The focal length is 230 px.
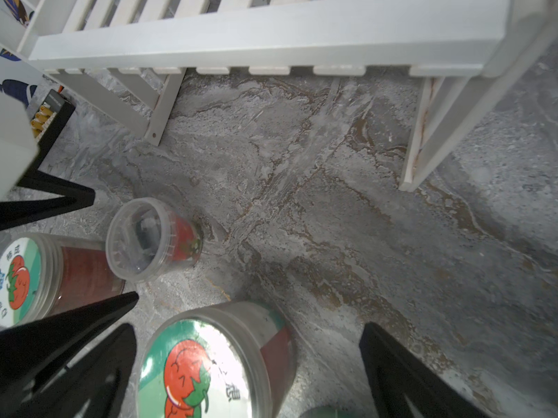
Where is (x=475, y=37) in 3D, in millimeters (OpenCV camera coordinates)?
(56, -46, 74)

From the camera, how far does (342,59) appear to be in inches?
3.54

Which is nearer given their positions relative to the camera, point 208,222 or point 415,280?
point 415,280

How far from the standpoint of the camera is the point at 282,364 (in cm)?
16.2

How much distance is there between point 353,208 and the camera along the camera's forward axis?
0.215m

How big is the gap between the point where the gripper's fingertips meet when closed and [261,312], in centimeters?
9.3

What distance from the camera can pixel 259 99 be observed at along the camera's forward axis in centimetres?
26.5

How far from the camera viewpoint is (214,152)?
265 mm

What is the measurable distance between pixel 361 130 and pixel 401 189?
0.206 ft

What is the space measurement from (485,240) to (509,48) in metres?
0.153

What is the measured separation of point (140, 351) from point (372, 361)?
24.3 centimetres

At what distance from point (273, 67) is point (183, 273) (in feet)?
0.690

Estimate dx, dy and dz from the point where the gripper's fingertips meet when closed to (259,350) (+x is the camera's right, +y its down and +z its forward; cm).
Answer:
(-0.1, 2.9, 4.4)

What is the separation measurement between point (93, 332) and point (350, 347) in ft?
0.608

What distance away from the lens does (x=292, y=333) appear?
203mm

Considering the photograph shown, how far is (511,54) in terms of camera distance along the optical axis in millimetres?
76

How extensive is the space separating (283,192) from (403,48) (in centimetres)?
16.1

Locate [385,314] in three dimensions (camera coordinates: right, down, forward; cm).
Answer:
(8.0, 7.5, 19.2)

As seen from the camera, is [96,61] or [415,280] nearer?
[96,61]

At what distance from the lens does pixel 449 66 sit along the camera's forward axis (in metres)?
0.083

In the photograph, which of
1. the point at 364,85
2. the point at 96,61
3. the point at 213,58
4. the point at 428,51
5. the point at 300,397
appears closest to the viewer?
the point at 428,51

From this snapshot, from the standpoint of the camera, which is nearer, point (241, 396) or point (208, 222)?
point (241, 396)

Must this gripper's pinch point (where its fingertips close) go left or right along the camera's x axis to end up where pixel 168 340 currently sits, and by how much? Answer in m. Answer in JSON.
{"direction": "left", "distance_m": 0.057}

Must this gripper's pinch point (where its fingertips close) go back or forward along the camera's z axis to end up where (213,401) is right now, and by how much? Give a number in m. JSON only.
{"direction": "forward", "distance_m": 0.029}

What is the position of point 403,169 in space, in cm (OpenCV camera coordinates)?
(9.9, -3.0, 20.3)

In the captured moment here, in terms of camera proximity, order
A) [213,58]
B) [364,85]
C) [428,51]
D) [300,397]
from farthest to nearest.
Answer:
[364,85], [300,397], [213,58], [428,51]

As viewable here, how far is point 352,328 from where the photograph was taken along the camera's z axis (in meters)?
0.195
